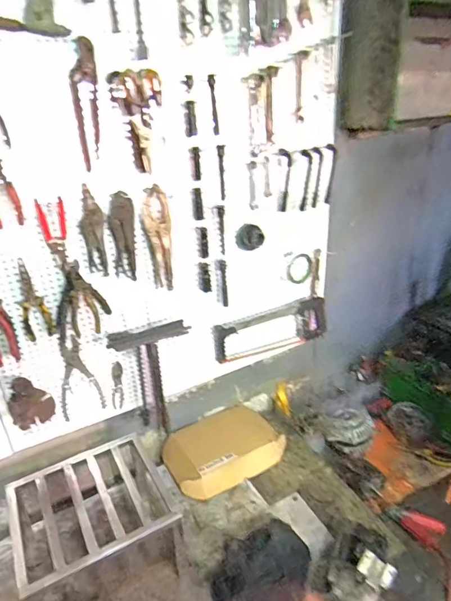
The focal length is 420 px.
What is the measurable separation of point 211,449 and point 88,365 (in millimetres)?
474

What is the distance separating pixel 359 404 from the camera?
1.629m

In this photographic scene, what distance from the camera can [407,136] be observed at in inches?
50.49

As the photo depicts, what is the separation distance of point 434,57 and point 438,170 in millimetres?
503

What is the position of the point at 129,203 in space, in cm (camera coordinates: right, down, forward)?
(-21.2, -21.6, 93.1)

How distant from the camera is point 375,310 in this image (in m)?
1.710

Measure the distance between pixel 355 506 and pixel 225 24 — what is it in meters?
1.287

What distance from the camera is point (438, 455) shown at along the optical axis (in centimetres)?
150.5

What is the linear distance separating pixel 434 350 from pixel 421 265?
1.180ft

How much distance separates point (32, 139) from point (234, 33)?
0.478 meters

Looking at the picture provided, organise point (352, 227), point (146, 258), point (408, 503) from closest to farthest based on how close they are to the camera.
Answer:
point (146, 258) → point (408, 503) → point (352, 227)

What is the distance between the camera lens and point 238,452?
1.272m

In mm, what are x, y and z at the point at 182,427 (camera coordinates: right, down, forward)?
(-138, 405, 1344)

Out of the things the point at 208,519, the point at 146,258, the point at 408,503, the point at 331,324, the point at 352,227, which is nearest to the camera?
the point at 146,258

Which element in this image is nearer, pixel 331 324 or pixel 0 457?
pixel 0 457

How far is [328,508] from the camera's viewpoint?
117.7cm

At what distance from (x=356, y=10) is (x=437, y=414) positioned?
1.332 m

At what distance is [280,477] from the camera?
50.56 inches

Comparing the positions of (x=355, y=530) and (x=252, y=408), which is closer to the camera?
(x=355, y=530)

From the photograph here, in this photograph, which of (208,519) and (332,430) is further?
(332,430)

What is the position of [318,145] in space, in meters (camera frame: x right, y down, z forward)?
(0.239, -0.400, 1.087)

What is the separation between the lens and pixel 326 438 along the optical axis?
140.7 centimetres

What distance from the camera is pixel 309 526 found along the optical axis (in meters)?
1.164
